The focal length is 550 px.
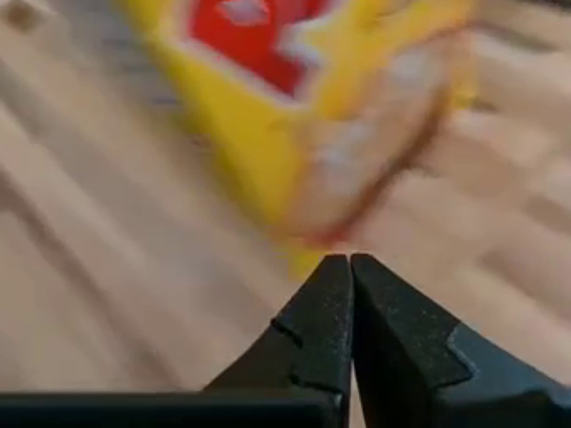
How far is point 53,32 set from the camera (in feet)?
0.773

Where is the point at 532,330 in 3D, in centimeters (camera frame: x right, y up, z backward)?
(12.6, -6.0, -27.8)

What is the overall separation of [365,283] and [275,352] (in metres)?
0.027

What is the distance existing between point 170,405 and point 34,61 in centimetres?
22.8

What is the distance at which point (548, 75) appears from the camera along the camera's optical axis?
15.3cm

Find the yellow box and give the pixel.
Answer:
(309, 31)

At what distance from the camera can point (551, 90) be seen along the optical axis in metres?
0.150

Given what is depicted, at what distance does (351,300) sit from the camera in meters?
0.084

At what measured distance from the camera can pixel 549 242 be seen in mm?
300

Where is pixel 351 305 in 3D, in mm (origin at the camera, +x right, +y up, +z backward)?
(10, -14, -83)

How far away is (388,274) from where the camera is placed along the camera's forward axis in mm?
93

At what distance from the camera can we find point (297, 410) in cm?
3.5

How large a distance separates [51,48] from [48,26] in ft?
0.059

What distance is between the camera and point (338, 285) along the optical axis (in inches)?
3.49
